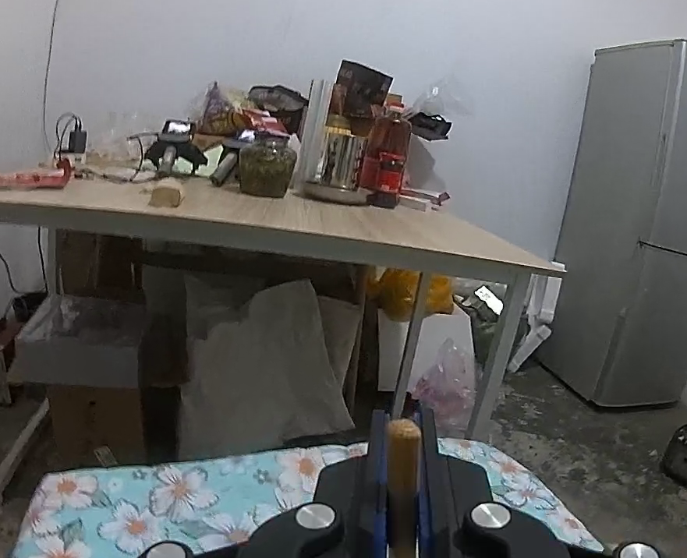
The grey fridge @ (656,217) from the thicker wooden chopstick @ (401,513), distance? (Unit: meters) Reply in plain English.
The grey fridge @ (656,217) and the thicker wooden chopstick @ (401,513) are 1.96 meters apart.

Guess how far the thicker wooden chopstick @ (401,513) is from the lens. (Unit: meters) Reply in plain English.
Judging by eye, the thicker wooden chopstick @ (401,513) is 0.09 meters from the camera.

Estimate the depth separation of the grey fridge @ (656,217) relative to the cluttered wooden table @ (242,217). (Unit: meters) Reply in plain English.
The depth of the grey fridge @ (656,217) exceeds that of the cluttered wooden table @ (242,217) by 0.81 meters.

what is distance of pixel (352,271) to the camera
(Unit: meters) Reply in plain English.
The z-distance from the camera to pixel (352,271) is 1.76 meters.

